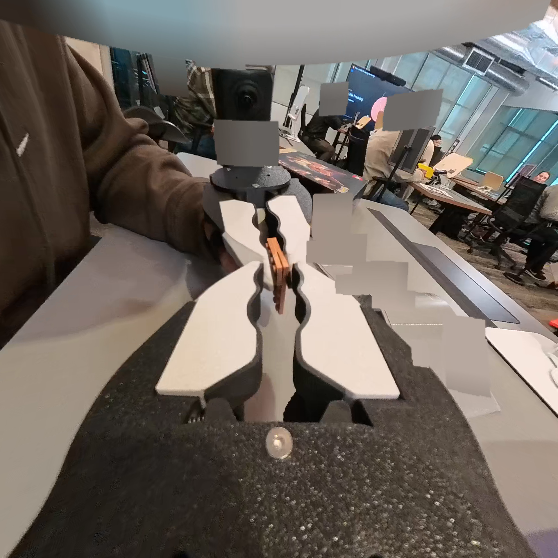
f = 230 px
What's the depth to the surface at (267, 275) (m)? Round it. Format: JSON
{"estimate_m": 0.15}
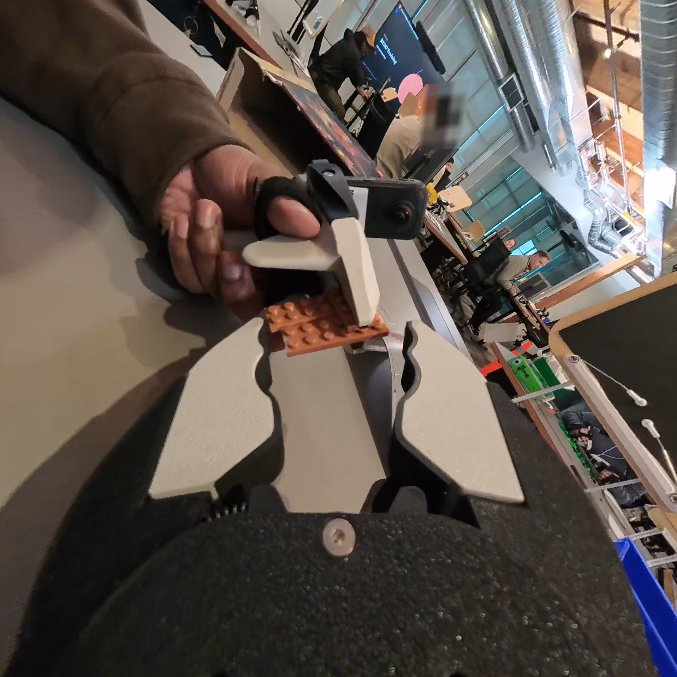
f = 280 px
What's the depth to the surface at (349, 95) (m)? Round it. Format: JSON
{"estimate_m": 4.17}
